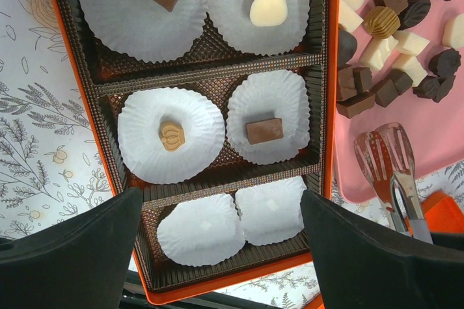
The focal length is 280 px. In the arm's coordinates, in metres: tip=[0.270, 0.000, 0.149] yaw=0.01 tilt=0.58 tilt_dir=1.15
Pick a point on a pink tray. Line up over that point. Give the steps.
Pink tray: at (444, 125)
Going straight down, the gripper lands at: (188, 132)
Error right in the picture ≈ 0.333 m
Error up in the picture ≈ -0.014 m (measured in the arm's xy plane; from this camera angle, the point appears above the landing spot)
Picture right, in the arm's axes = (cos(yaw), sin(yaw)) = (cos(0.01), sin(0.01)) = (1.000, 0.010)
Picture up, in the arm's axes = (-sin(yaw), cos(yaw)) = (-0.010, 1.000)
Move = error right × picture right + error up × picture up = 0.333 × (1.000, 0.010) + (-0.014) × (-0.010, 1.000) = (0.333, -0.011) m
Goal = tip + move = (0.270, 0.000) + (0.333, -0.011) = (0.603, -0.011) m
Distance to move = √(0.333² + (-0.011)²) = 0.333 m
Already lined up (within 0.02 m)? 0.333 ≥ 0.02, so no
